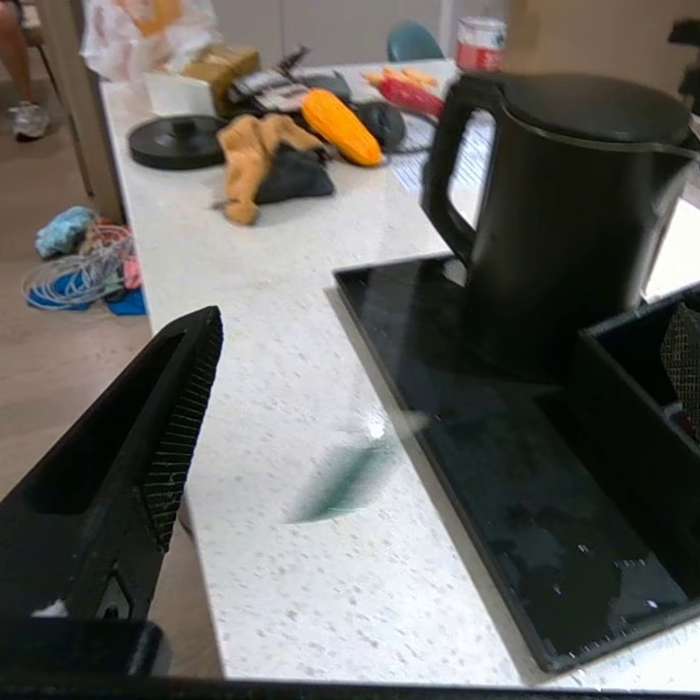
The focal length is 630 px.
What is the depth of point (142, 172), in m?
0.82
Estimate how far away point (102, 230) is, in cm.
230.3
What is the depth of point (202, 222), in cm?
72.6
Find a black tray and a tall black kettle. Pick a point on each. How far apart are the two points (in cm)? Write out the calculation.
Black tray: pixel (501, 468), depth ≈ 43.1 cm
Tall black kettle: pixel (569, 213), depth ≈ 42.0 cm
Gap across the image ≈ 17.8 cm
Depth gap = 43.1 - 42.0 = 1.1 cm
Total distance = sqrt(gap across the image^2 + depth gap^2) = sqrt(17.8^2 + 1.1^2) = 17.8 cm
